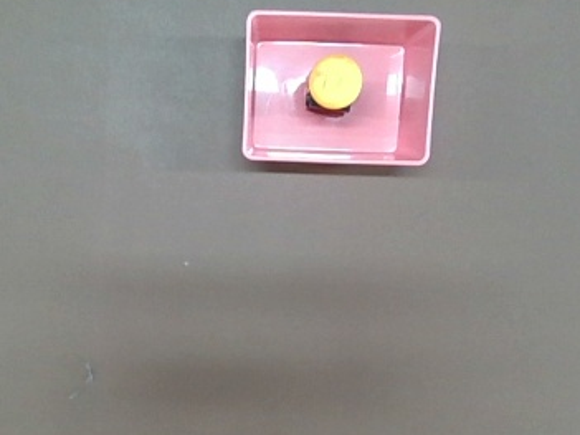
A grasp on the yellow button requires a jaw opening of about 3.9 cm.
